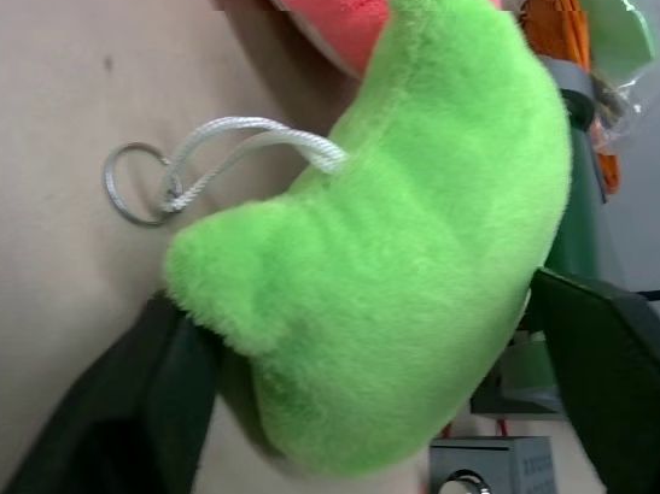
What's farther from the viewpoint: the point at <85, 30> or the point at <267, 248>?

The point at <85, 30> is further away.

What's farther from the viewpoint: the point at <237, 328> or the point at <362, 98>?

The point at <362, 98> is further away.

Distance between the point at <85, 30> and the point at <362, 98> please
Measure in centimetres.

I'd say 6.0 centimetres.

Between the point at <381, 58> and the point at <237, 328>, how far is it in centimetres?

roughly 5.9 centimetres

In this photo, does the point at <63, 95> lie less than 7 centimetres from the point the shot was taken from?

no

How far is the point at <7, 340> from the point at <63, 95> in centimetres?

approx 4.8 centimetres

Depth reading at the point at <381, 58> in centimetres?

The point at <381, 58> sits about 9.5 centimetres away.

